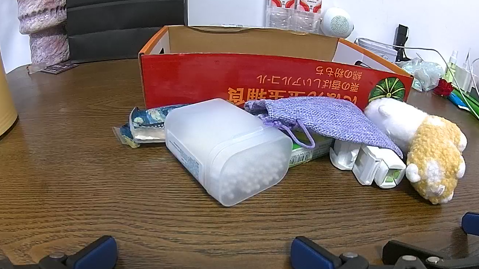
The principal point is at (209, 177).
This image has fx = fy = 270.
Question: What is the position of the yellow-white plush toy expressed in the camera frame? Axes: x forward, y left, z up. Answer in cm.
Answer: (17.5, -18.5, 2.2)

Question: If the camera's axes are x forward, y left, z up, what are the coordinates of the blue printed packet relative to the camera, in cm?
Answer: (23.4, 5.5, 4.3)

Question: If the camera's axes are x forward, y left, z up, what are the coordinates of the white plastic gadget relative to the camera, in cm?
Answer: (19.3, -13.0, 1.0)

